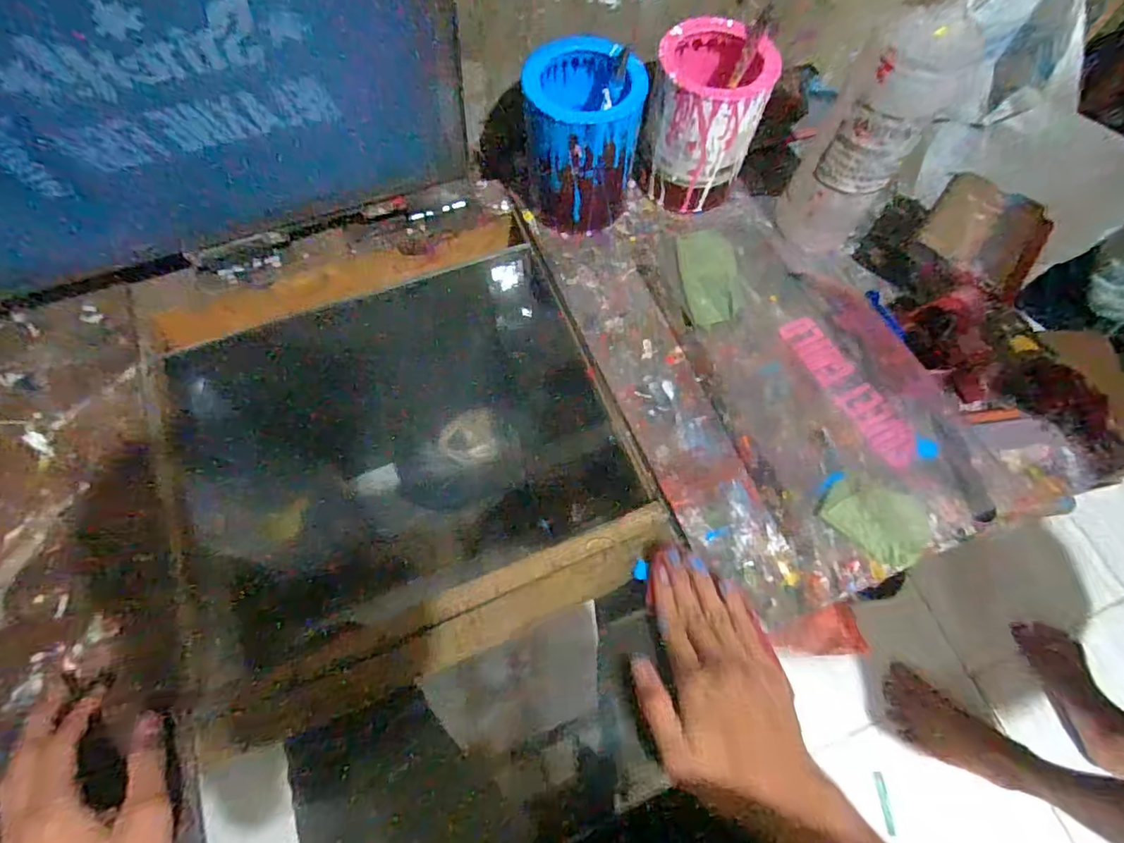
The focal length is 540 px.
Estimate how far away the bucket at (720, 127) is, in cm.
55.7
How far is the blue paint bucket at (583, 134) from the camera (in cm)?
53.6
